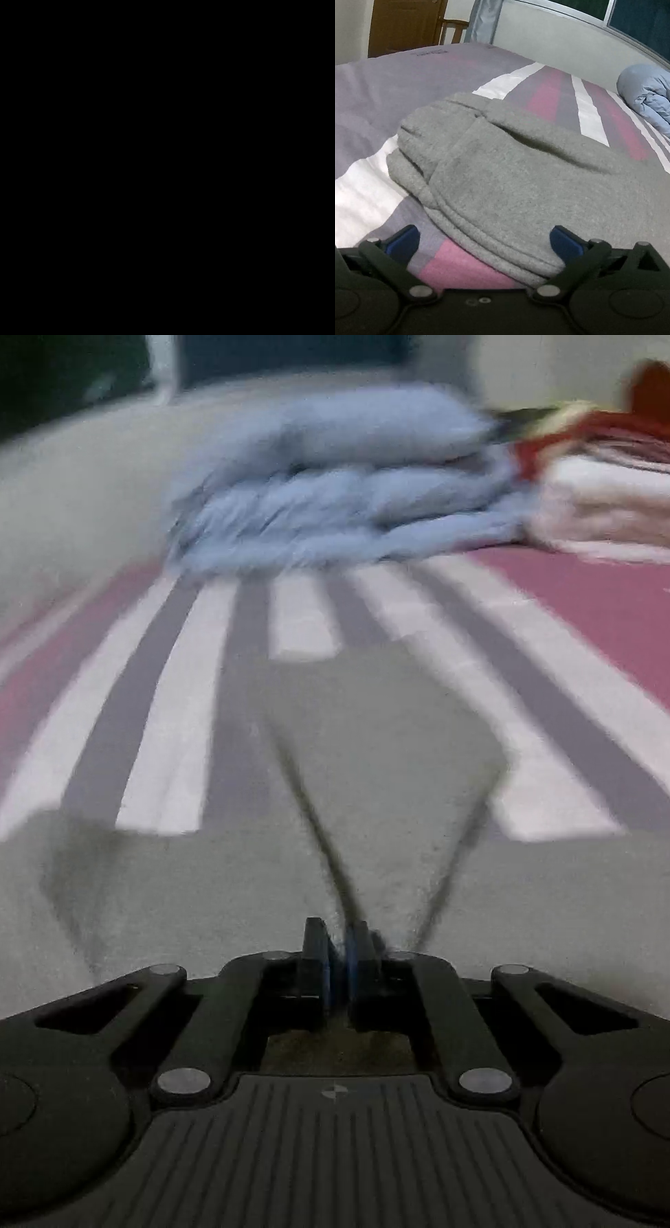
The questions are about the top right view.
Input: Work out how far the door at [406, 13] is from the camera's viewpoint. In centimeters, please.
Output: 139.4 centimeters
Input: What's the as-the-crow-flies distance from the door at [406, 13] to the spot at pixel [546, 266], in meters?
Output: 2.083 meters
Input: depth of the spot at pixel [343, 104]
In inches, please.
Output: 8.9 inches
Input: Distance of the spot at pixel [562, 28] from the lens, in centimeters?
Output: 134.0 centimeters
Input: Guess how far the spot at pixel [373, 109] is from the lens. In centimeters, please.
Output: 23.8 centimeters
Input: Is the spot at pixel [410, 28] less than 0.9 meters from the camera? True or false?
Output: false
